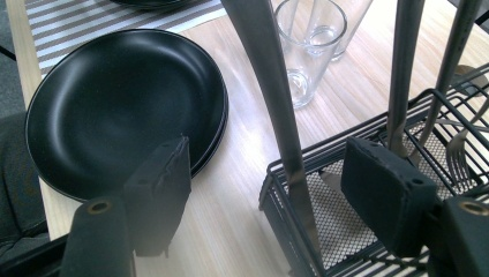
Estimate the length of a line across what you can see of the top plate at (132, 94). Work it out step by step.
Physical size ≈ 21.1 cm
Edges: (26, 137), (224, 85)
Size in the image = √((224 - 26)² + (137 - 85)²) = 205 px
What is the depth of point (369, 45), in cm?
34.3
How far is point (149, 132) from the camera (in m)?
0.278
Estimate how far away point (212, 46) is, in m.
0.345
